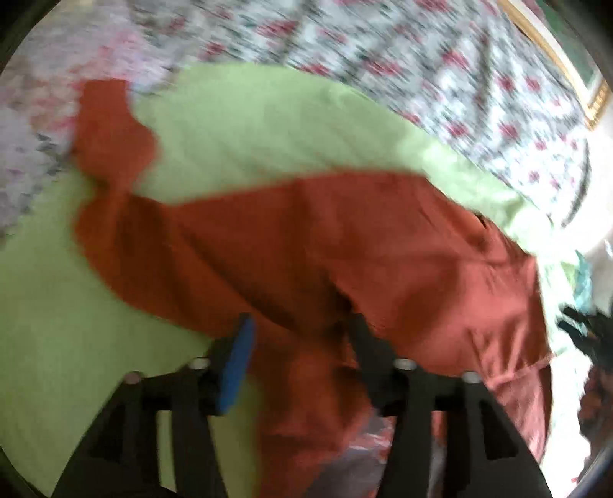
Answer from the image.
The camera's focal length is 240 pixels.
- I'd like the distance from the camera to the orange sweater at <345, 249>. Report lengths in cm.
- 18.3 centimeters
- Please tell me whether pixel <373, 123> or pixel <290, 280> is farther from the camera.
- pixel <373, 123>
- How far into the scene is pixel <258, 233>, counting from the camera? Report lengths in cm.
- 17.9 centimeters
- Estimate the real-world distance between the orange sweater at <345, 249> and pixel <290, 280>. Report lengths in cm.
- 5.0 centimeters
- What distance separates pixel <247, 305> from the camera? Report lengths in cm.
- 15.7 centimeters
- What's the depth of pixel <486, 133> in this frame? Report lengths in cm.
- 27.1 centimeters
- For pixel <328, 189> and pixel <227, 447>, whose distance to the camera is larger?
- pixel <328, 189>
